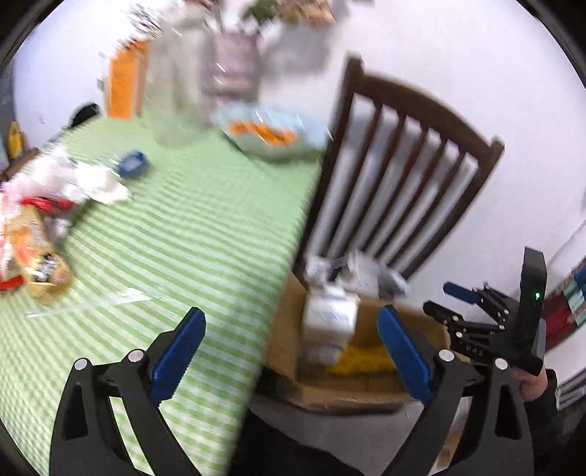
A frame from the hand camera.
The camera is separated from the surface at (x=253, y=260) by 24.0 cm.
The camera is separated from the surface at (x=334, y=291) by 31.5 cm.
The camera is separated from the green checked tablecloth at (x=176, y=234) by 23.8 cm.
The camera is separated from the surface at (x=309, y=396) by 20.0 cm.
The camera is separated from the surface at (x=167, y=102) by 30.1 cm.
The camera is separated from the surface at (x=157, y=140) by 35.9 cm.
